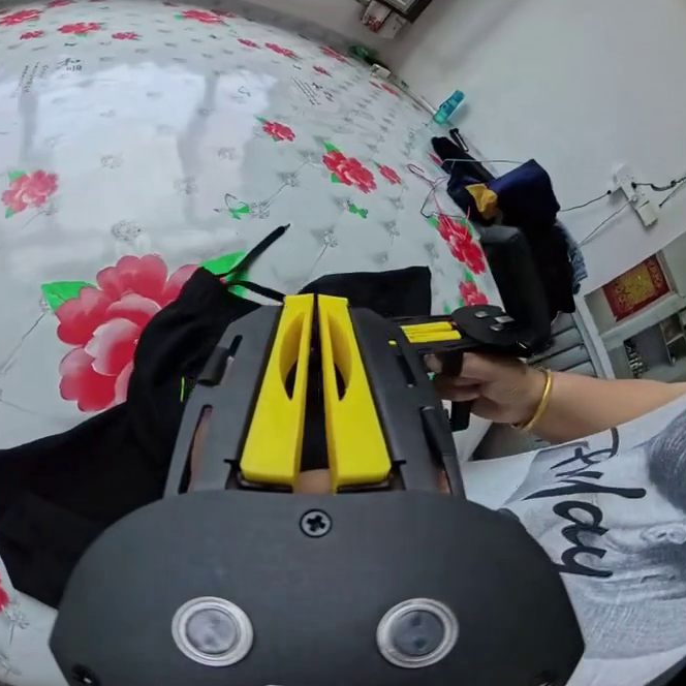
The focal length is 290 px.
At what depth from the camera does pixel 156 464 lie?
0.669 feet

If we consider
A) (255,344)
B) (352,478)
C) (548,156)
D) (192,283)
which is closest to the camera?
(352,478)

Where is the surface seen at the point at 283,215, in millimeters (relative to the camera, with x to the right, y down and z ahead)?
(-86, -185, 390)

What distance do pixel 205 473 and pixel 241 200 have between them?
38.9 cm

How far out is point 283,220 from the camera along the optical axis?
0.39m

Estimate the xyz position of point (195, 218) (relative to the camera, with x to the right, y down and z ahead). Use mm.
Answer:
(-183, -150, 308)

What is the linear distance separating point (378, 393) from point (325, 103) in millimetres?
891

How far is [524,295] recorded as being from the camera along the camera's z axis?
0.690 ft

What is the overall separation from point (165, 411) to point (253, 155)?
1.371 ft

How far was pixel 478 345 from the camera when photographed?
0.691ft

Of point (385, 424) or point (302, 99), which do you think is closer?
point (385, 424)

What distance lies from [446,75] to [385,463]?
1977 mm

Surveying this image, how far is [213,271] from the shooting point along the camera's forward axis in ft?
0.98

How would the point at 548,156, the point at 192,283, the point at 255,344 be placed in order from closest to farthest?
the point at 255,344 → the point at 192,283 → the point at 548,156

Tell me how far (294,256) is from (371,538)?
14.33 inches

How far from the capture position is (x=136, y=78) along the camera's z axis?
0.32 m

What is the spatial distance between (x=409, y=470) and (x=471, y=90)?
6.186 feet

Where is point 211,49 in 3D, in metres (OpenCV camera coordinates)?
(-0.362, -0.807, 0.482)

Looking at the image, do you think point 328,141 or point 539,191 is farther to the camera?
point 539,191

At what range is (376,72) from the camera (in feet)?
3.82

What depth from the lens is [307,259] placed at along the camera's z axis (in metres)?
0.38

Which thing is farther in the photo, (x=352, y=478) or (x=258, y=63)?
(x=258, y=63)

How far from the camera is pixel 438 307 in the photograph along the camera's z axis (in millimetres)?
515
